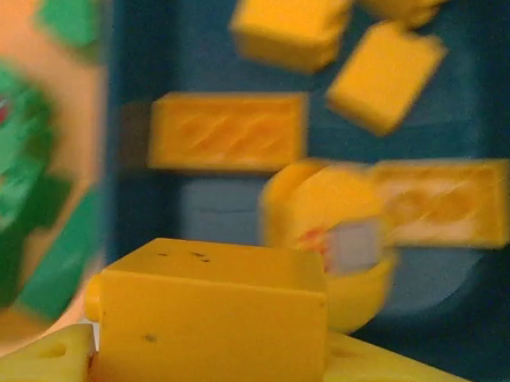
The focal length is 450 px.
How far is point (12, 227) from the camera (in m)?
0.212
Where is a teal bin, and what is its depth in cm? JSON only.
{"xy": [480, 314], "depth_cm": 17.3}
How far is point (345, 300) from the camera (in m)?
0.155
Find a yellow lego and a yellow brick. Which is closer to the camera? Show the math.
Yellow lego: at (382, 77), depth ≈ 19.2 cm
Yellow brick: at (211, 369), depth ≈ 7.0 cm
Comparison: 7.0 < 19.2
Closer to the camera: yellow brick
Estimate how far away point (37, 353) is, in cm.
7.9
